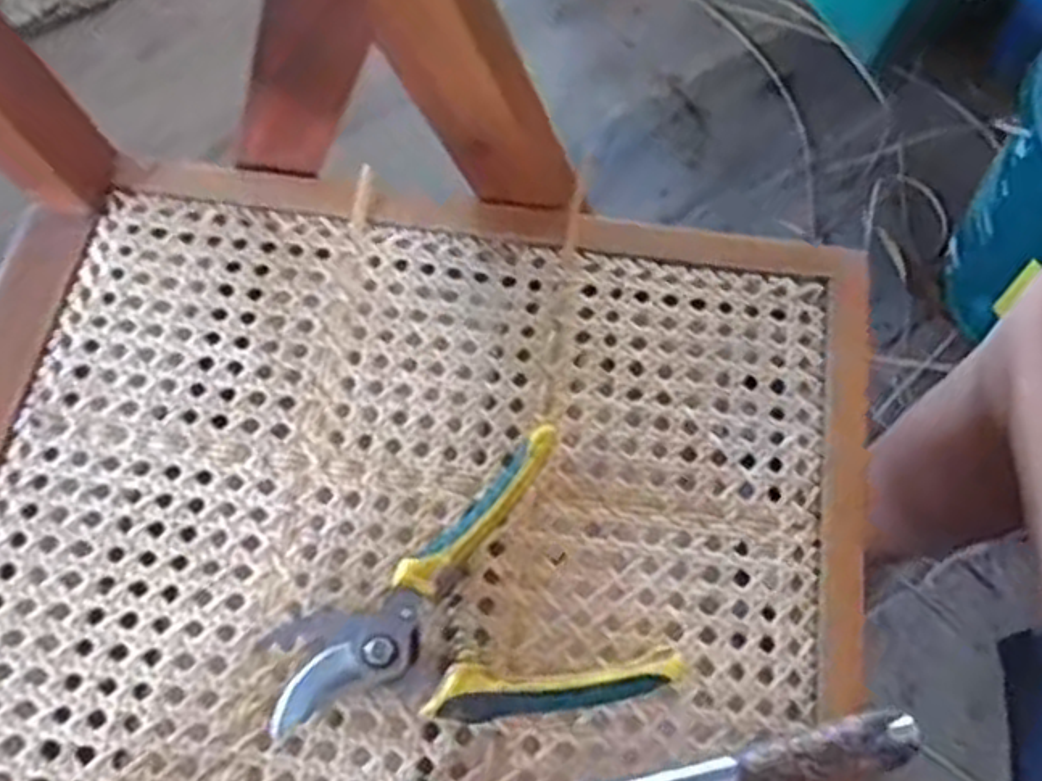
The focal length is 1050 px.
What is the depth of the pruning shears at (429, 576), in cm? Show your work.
Edge pixels: (550, 425), (272, 741)
Actual size parallel to the image plane ≈ 20.2 cm
Apparent size = √((550 − 272)² + (741 − 425)²) = 421 px
Depth = focal length × actual size / apparent size = 1050 × 20.2 / 421 = 50.4 cm
